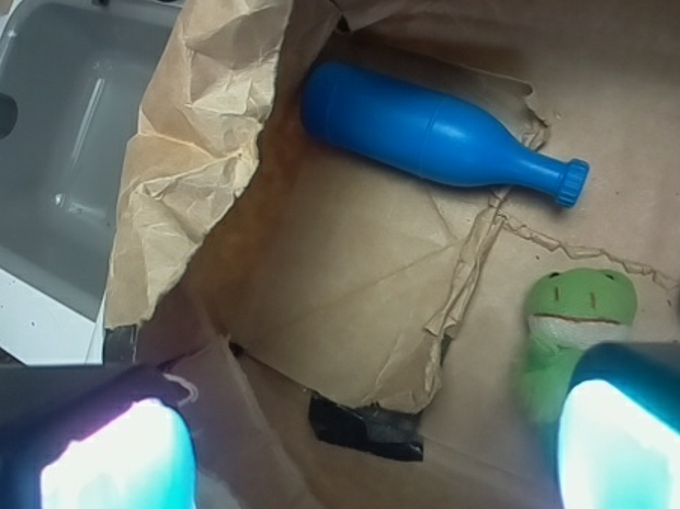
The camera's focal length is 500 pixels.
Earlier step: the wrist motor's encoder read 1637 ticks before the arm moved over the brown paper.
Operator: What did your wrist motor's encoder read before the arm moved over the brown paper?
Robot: 1637 ticks
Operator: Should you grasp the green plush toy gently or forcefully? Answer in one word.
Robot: Gently
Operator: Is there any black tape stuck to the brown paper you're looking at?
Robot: Yes, there is.
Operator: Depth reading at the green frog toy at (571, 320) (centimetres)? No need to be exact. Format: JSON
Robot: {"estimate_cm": 16}
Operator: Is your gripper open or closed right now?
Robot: It's open.
